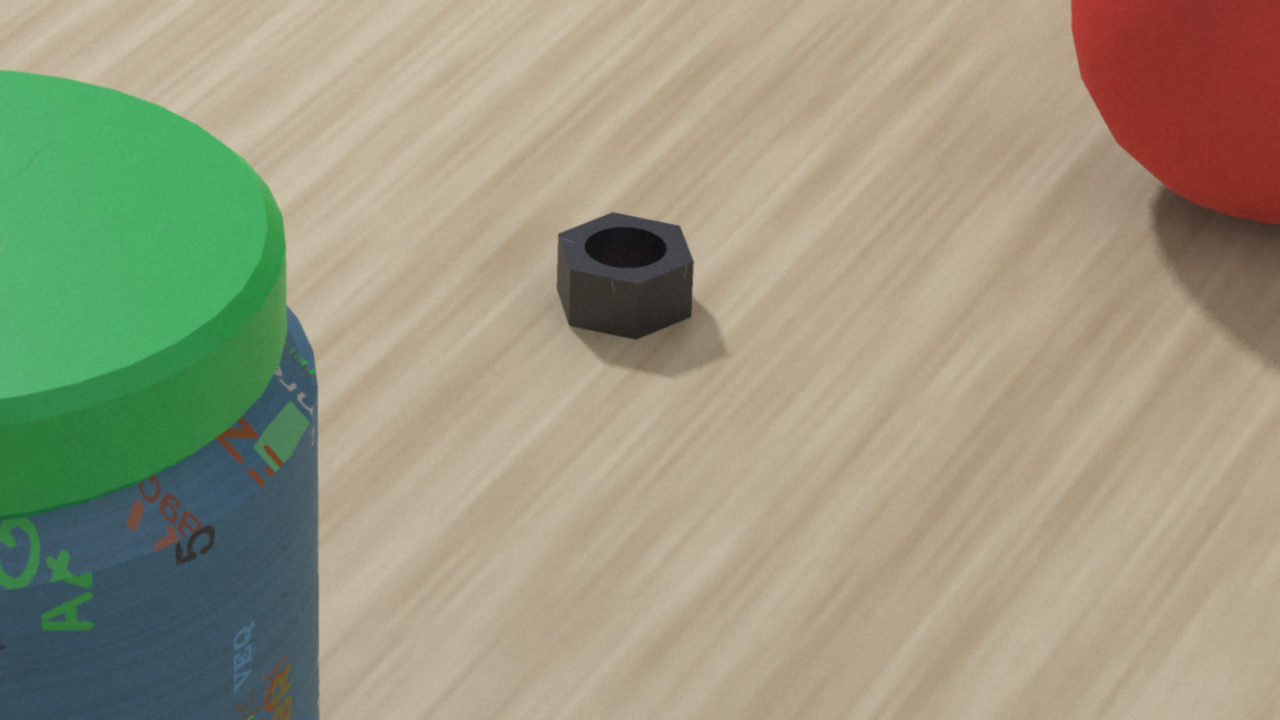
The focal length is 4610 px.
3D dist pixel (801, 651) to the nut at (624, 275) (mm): 88
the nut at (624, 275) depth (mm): 702
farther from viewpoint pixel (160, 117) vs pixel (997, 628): pixel (997, 628)
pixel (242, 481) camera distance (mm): 497
